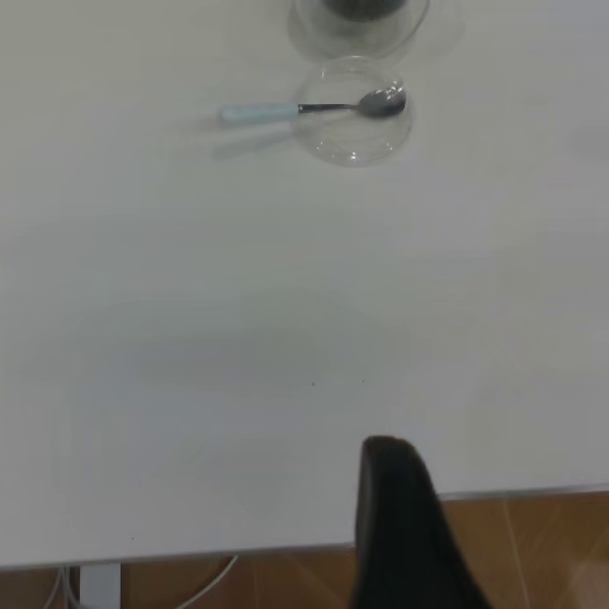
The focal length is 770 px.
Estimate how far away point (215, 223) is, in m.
0.537
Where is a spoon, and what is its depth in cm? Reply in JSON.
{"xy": [383, 102], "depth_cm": 57.5}
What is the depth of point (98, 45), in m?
0.606
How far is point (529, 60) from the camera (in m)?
0.591
